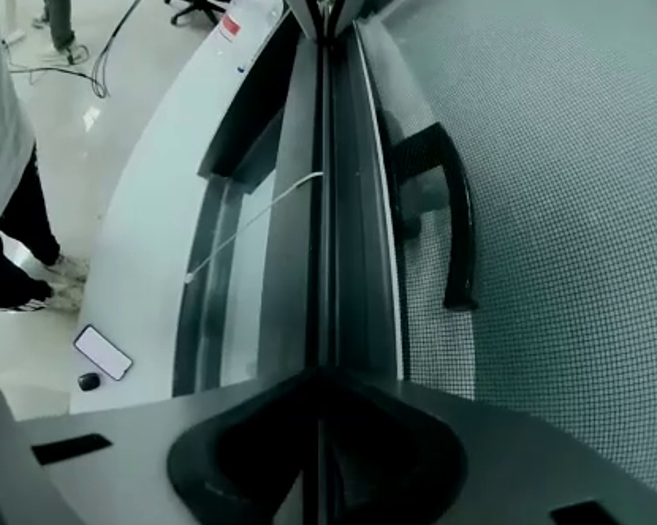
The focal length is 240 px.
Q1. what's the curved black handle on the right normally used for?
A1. It is normally gripped by hand to pull or push something, such as a window or door.

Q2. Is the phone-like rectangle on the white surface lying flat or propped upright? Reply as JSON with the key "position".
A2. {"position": "flat"}

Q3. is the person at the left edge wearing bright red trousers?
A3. No, their trousers are black.

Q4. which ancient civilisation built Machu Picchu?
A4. Machu Picchu was built by the Inca in the 15th century.

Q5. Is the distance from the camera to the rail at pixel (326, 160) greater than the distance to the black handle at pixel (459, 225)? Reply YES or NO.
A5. YES

